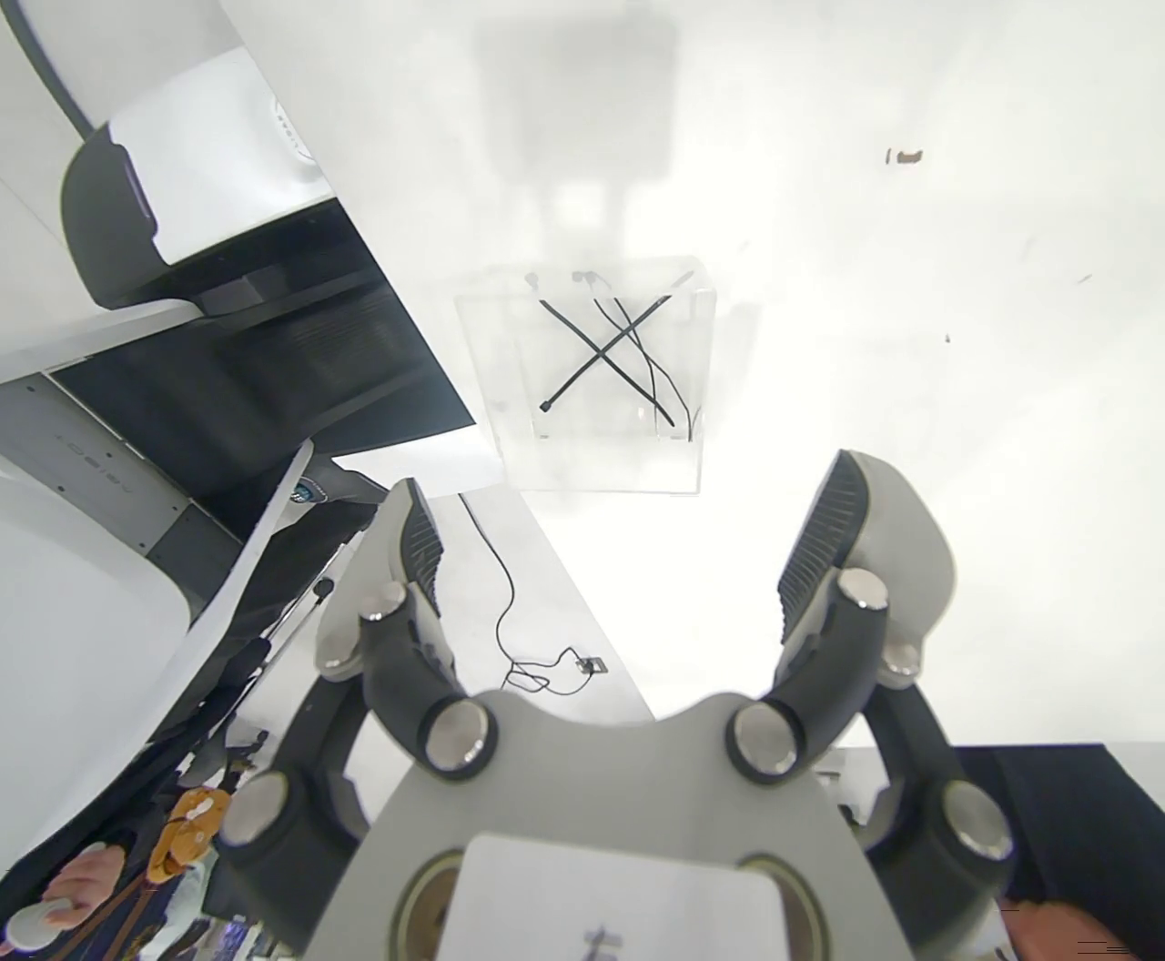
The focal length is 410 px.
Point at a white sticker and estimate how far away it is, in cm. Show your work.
Position in the image: (523, 899)
Edges: (453, 897), (779, 897)
Apparent size = 779 − 453 = 326 px
Physical size ≈ 3.4 cm
Distance from the camera = focal length × physical size ÷ apparent size = 410 × 3.4 ÷ 326 = 4.3 cm
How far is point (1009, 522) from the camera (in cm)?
23.2
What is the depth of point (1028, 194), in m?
0.145
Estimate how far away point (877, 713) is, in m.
0.076
